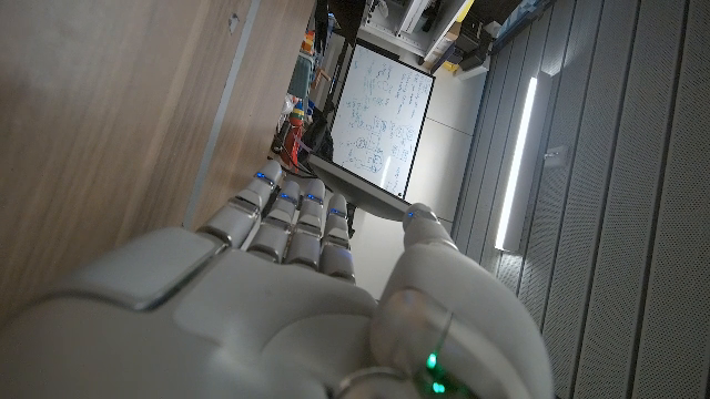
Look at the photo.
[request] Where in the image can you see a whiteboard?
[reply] (384, 116)
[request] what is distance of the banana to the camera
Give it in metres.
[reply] Not visible.
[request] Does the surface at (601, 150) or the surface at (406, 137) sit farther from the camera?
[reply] surface at (406, 137)
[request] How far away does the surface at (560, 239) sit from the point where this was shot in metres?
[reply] 1.43
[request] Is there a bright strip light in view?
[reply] Yep.
